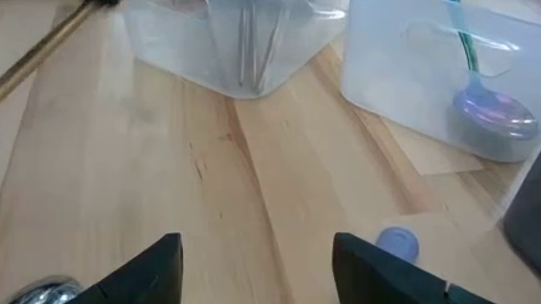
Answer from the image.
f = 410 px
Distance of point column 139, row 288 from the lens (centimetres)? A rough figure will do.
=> About 7 cm from the camera.
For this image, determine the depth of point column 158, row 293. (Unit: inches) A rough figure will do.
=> It's 3 in away.
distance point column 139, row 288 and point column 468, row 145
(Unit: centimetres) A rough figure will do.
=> It comes to 24 cm.
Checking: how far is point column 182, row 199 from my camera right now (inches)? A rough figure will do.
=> Approximately 8 in.
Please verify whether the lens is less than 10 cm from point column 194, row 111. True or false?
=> False.
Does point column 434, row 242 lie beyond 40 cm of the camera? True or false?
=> False.
